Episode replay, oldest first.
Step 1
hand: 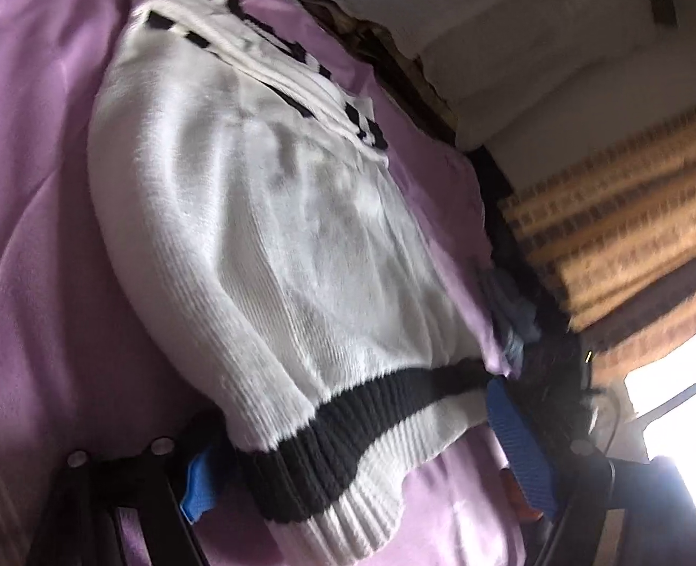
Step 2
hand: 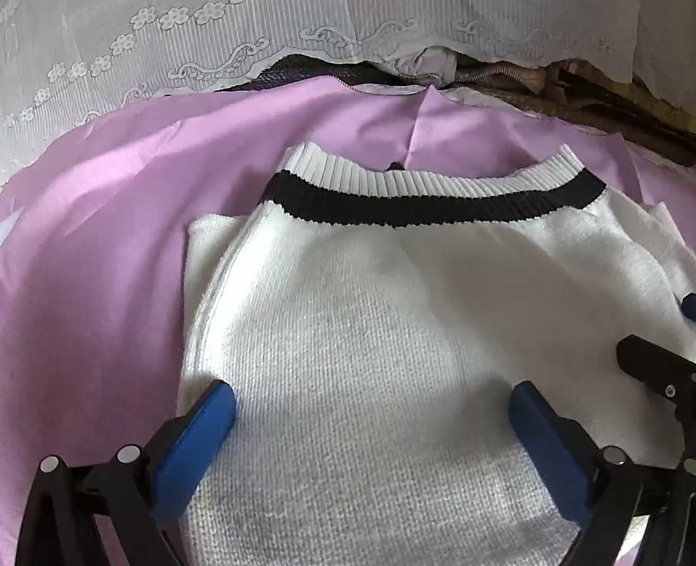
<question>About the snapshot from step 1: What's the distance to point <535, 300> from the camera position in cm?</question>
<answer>About 44.1 centimeters.</answer>
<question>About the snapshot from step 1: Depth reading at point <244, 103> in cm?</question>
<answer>About 19.0 centimeters.</answer>
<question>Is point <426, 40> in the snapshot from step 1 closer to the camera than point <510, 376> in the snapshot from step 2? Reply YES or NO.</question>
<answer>NO.</answer>
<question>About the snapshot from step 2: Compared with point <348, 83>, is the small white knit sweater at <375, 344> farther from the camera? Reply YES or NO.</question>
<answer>NO.</answer>
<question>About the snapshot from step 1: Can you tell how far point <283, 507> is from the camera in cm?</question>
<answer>About 8.0 centimeters.</answer>
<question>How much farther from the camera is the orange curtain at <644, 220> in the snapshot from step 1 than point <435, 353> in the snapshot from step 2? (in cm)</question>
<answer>51.2 centimeters.</answer>
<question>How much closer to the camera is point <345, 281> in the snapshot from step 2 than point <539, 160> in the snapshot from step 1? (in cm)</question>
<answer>71.2 centimeters.</answer>
